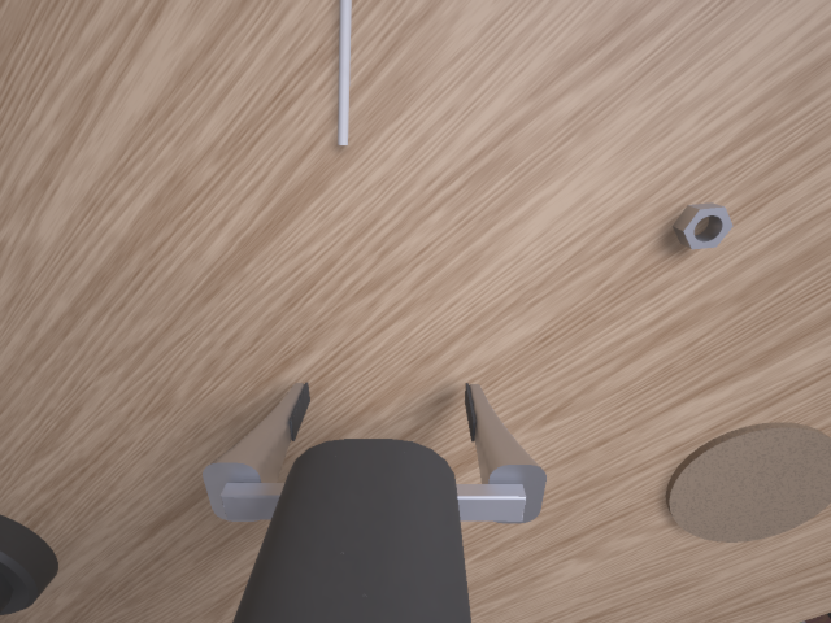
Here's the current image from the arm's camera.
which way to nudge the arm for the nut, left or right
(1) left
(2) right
2
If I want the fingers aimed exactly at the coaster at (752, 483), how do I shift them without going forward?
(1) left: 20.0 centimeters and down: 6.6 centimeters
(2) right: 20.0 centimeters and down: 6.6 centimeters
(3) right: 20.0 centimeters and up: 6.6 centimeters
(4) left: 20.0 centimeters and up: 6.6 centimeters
2
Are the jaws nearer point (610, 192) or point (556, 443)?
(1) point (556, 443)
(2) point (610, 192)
1
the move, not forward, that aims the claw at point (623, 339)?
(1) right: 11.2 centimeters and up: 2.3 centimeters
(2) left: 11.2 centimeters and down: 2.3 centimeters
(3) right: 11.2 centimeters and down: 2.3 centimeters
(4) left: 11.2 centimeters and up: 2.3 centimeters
1
